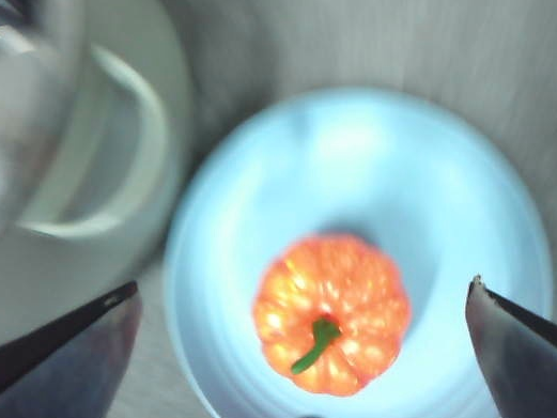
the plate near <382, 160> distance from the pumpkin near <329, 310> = 4.0 inches
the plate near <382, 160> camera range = 11.1 inches
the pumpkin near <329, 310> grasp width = 2.9 inches
